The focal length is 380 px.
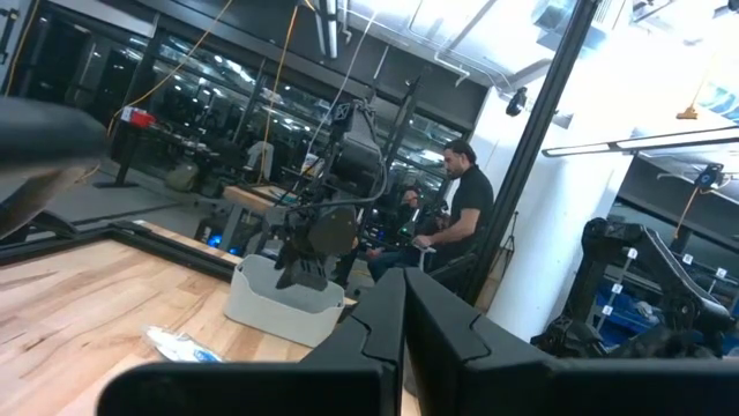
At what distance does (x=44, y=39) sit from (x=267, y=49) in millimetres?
2362

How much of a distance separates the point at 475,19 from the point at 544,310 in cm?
330.9

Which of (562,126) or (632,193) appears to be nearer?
(562,126)

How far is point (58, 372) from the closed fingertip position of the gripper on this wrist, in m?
0.442

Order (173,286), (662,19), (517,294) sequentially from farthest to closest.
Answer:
(517,294) > (662,19) > (173,286)

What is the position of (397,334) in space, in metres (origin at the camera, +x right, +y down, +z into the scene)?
(0.005, 0.022, 0.067)

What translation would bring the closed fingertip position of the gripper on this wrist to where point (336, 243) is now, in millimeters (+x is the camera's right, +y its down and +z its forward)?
(-61, 26, 426)

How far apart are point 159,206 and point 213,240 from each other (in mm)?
2020

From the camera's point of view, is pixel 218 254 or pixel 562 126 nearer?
pixel 218 254

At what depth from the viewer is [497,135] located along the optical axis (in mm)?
4804

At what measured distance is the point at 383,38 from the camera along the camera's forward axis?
4.597m

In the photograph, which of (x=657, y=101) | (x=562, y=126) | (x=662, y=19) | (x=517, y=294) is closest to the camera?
(x=662, y=19)

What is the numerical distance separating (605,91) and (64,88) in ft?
18.639

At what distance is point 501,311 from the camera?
4815 millimetres

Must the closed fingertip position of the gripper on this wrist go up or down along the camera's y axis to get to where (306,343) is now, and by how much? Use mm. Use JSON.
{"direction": "down", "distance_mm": 204}

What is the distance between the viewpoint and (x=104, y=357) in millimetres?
418

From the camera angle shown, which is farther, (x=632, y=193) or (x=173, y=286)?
(x=632, y=193)

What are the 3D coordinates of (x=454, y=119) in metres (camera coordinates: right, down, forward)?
(1.087, -1.212, 4.925)

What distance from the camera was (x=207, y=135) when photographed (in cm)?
441.6

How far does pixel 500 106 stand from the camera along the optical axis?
15.728 ft

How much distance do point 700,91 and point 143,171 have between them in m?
5.359

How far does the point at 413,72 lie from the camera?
189.67 inches

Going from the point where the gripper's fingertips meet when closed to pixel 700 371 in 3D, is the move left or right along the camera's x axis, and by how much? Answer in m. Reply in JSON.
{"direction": "right", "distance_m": 0.021}

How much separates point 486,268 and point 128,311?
65.4cm

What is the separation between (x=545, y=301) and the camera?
4405mm

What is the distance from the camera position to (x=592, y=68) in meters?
3.280

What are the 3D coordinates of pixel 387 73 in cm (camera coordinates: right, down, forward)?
(19.7, -175.4, 474.0)
